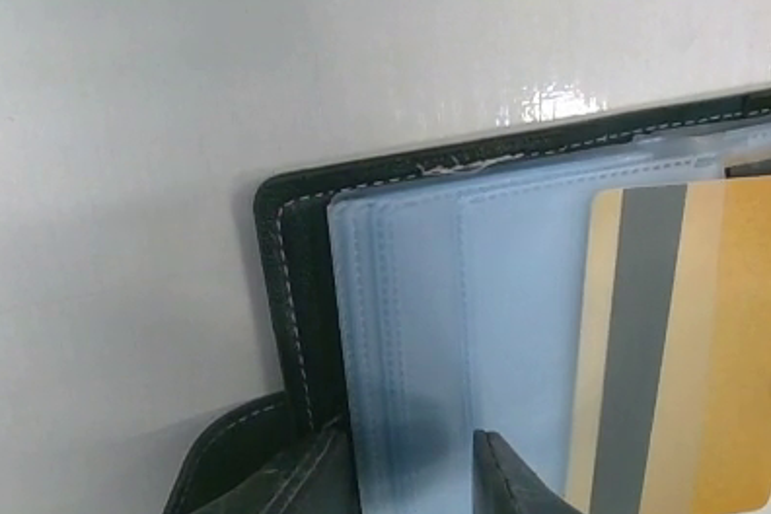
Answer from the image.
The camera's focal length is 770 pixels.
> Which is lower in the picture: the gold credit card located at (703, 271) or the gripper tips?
the gripper tips
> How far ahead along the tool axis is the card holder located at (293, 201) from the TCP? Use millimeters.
20
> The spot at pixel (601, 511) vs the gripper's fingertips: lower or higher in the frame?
lower
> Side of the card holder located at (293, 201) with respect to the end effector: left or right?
left
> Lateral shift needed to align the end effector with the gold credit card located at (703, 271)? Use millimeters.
63 right
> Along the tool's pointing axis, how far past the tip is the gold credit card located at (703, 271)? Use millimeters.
31
